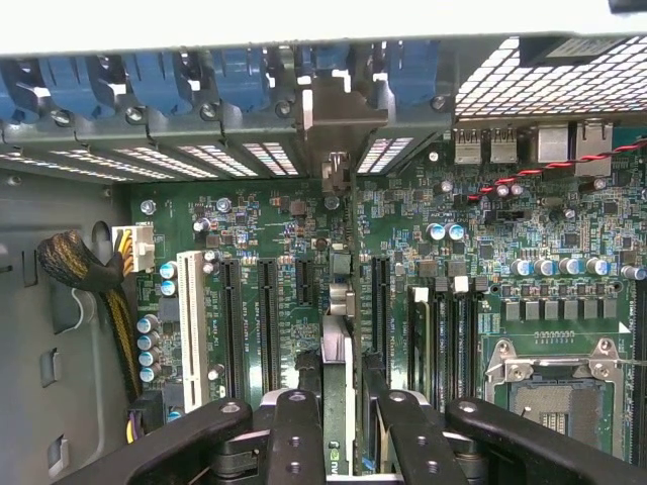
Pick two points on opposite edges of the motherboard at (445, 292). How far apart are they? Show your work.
Actual span ≈ 26.5 cm
Endpoints: (155, 271), (635, 307)
Span in the image = √((635 − 155)² + (307 − 271)²) = 481 px
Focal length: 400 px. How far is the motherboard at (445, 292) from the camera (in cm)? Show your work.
Depth = focal length × actual span ÷ span in the image = 400 × 26.5 ÷ 481 = 22.0 cm
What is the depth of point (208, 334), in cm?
22.0
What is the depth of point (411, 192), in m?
0.21
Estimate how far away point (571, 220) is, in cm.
21.4
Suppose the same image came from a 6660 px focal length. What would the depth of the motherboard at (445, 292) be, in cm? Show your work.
Depth = focal length × actual span ÷ span in the image = 6660 × 26.5 ÷ 481 = 366.9 cm
